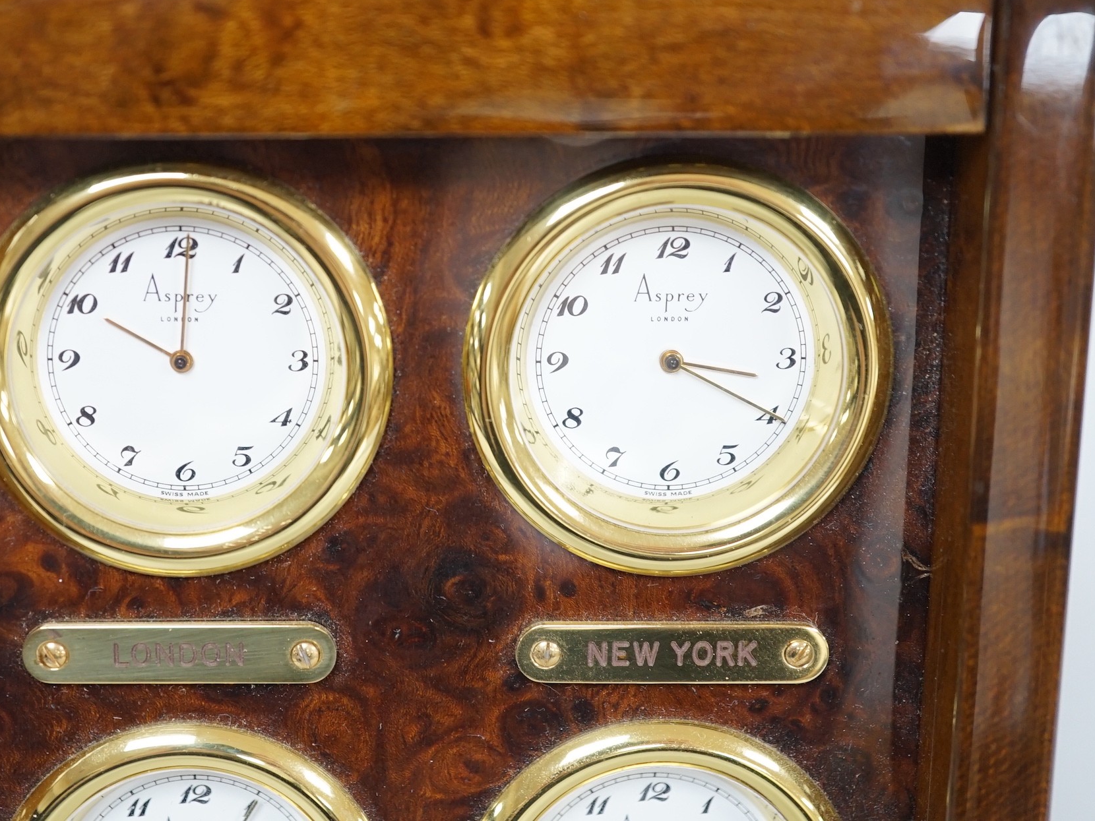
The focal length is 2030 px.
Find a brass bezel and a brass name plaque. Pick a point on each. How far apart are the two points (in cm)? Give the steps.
Brass bezel: at (799, 451), depth ≈ 26.7 cm
Brass name plaque: at (671, 654), depth ≈ 26.8 cm
Difference in the image plane ≈ 3.2 cm
Depth difference = 26.8 − 26.7 = 0.1 cm
Total distance = √(difference in the image plane² + depth difference²) = √(3.2² + 0.1²) = 3.2 cm
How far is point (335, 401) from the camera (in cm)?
26.4
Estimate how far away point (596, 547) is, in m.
0.266
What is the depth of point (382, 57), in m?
0.242
